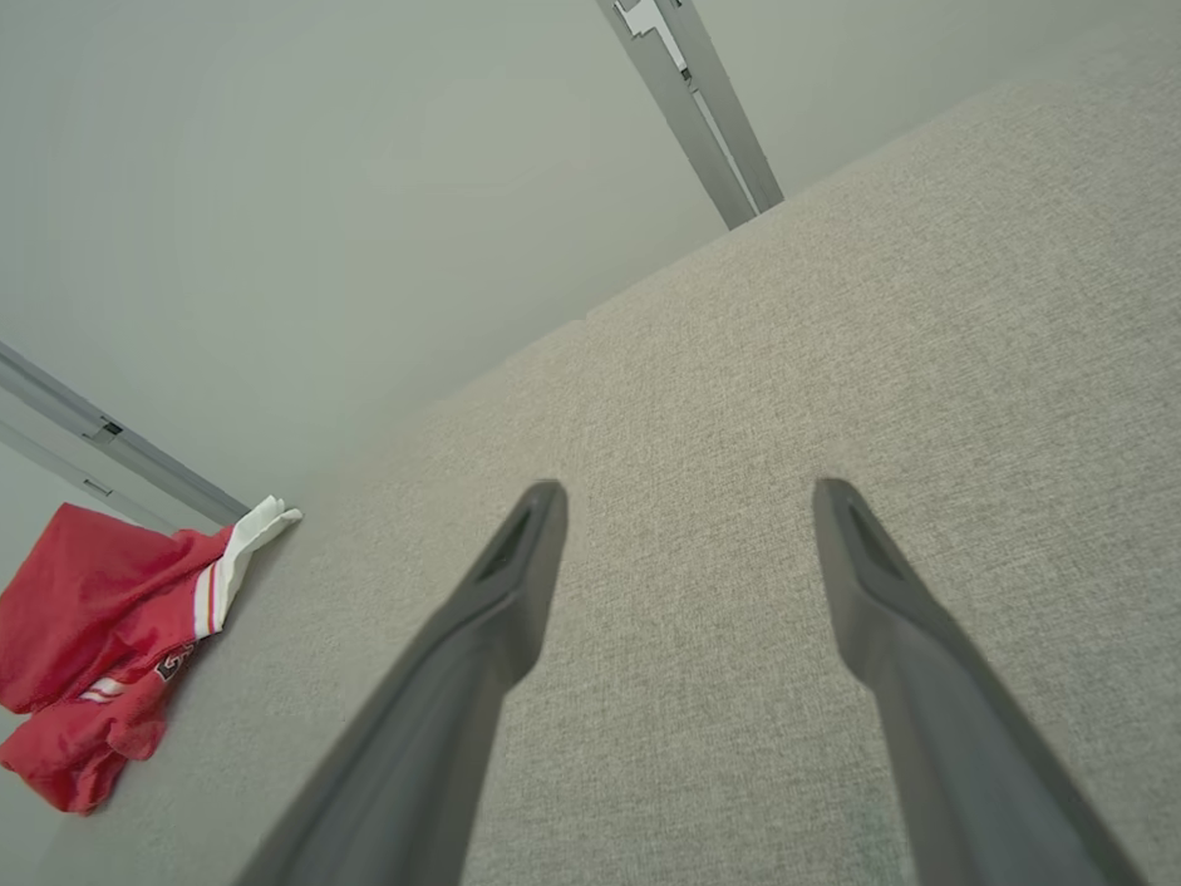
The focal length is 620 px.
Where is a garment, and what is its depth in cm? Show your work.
Location: (122, 590)
Endpoints: (23, 563), (183, 663)
Size in pixels = sqrt((183 - 23)^2 + (663 - 563)^2) = 189 px
True size: about 13.6 cm
Depth = focal length * true size / size in pixels = 620 * 13.6 / 189 = 44.6 cm
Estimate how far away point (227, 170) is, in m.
0.699
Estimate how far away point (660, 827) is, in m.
0.189
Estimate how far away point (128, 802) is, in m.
0.383
